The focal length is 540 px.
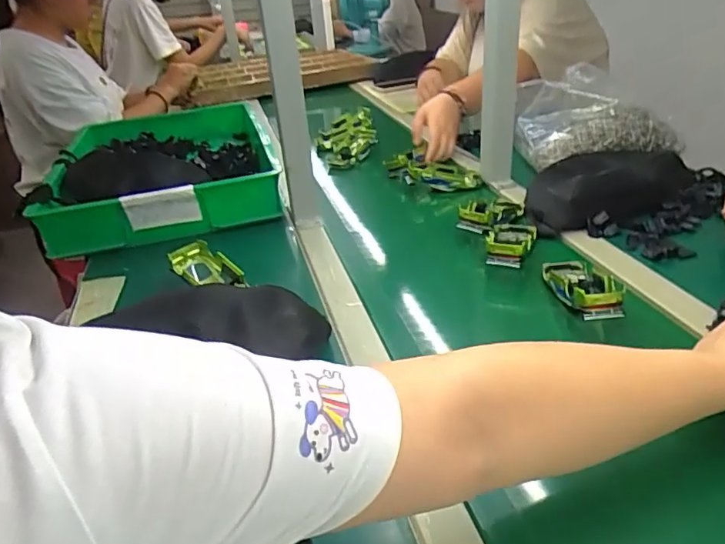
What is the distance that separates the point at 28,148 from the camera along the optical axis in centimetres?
124.9

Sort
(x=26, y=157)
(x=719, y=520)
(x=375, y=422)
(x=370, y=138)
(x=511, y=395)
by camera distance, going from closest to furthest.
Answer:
1. (x=375, y=422)
2. (x=511, y=395)
3. (x=719, y=520)
4. (x=370, y=138)
5. (x=26, y=157)

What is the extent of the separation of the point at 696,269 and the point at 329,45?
1953 mm

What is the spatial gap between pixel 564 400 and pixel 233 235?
0.623 m

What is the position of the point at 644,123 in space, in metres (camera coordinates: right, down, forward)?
(0.467, -0.246, 0.877)

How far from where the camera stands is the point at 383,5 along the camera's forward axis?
2114mm

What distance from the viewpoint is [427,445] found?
11.32 inches

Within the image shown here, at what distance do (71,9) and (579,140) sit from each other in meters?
1.113

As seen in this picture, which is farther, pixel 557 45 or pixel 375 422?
pixel 557 45

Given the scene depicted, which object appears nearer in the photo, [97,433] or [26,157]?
[97,433]

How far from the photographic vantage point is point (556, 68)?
1160mm

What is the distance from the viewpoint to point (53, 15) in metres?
1.216

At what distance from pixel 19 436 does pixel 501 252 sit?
21.83 inches

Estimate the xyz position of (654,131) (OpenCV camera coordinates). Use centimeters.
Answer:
(48.5, -23.4, 87.9)

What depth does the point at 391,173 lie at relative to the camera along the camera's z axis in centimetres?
100.8

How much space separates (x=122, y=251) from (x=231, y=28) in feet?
4.735

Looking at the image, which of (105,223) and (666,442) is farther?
(105,223)

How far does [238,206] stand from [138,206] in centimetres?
13.9

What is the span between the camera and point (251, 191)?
81.0 cm

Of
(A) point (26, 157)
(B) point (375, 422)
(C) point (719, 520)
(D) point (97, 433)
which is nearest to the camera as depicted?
(D) point (97, 433)

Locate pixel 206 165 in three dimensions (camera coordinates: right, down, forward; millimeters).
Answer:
(-291, -200, 1008)

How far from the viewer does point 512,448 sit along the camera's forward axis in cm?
31.3

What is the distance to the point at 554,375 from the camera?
0.327m
